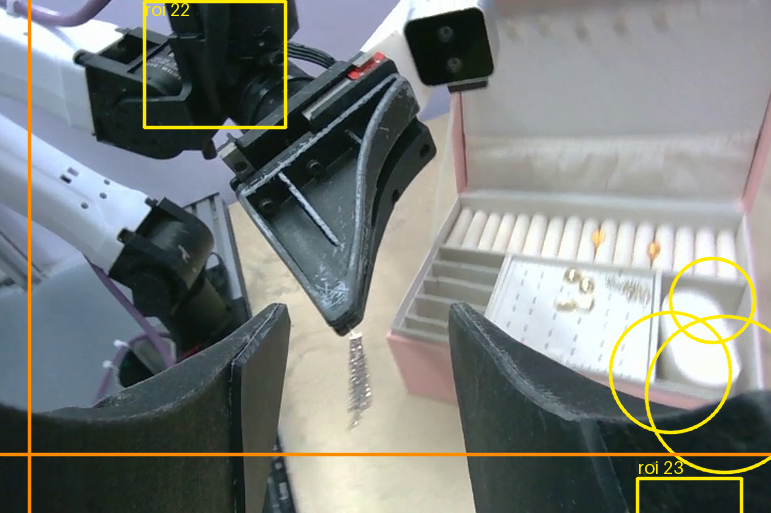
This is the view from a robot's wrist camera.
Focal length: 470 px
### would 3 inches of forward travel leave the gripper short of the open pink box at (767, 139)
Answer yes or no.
yes

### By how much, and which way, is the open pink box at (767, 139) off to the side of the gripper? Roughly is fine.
right by 11 inches

